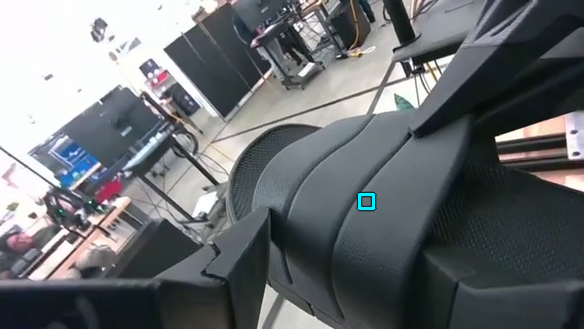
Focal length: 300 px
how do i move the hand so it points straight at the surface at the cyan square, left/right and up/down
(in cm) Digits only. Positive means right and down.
(1.1, -1.6)
